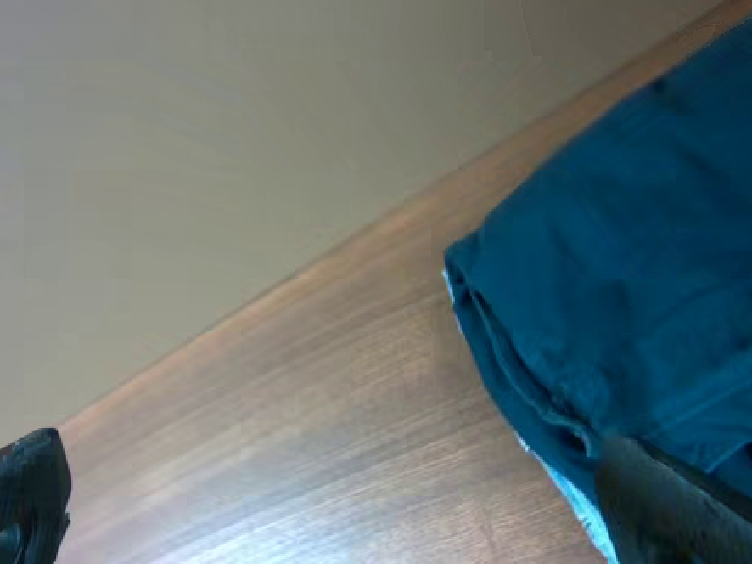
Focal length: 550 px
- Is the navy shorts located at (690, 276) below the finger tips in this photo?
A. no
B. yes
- A
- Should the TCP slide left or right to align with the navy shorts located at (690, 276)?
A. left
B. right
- B
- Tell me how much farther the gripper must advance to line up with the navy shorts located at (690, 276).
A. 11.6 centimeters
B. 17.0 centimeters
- B
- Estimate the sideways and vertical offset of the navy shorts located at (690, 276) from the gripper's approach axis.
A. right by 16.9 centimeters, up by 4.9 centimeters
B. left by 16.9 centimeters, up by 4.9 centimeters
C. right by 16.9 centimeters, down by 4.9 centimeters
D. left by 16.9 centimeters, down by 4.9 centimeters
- C
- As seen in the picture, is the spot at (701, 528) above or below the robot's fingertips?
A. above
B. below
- B
